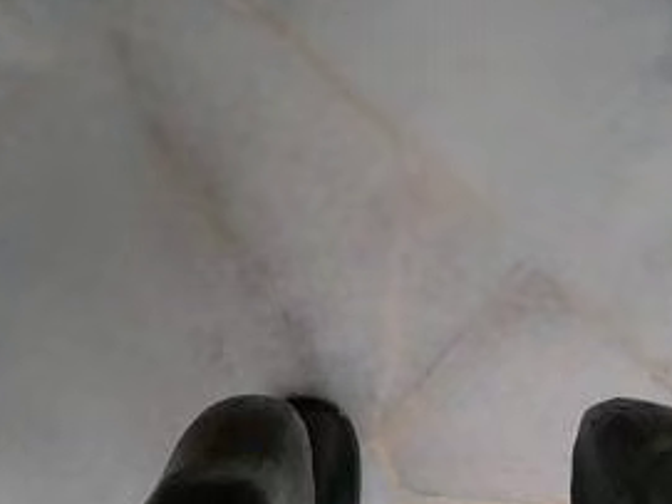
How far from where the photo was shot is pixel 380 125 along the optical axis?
639 millimetres

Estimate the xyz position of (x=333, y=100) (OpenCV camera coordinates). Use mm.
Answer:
(-1, -93, 641)

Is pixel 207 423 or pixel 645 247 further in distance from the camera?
pixel 645 247

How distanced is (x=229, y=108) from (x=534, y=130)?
0.627ft

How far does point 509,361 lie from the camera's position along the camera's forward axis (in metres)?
0.625

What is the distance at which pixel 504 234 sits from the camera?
2.072 feet

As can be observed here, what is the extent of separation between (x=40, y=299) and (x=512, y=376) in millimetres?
301

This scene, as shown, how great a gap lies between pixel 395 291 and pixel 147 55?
215 mm

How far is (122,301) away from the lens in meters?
0.635

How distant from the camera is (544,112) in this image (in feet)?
2.090

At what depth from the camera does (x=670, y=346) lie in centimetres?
62.3

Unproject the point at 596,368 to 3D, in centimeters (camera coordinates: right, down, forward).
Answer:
(16.4, 7.3, 62.3)

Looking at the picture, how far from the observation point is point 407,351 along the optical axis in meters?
0.627

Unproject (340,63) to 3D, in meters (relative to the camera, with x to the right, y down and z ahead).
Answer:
(0.004, -0.117, 0.643)

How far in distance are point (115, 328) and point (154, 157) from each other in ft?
0.362

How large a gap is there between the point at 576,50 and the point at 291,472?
1.948 ft

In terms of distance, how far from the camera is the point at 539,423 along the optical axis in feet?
2.037

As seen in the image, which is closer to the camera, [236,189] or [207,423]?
[207,423]

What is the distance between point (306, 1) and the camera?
646 millimetres

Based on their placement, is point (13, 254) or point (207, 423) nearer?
point (207, 423)

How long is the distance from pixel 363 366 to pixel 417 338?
0.125 feet
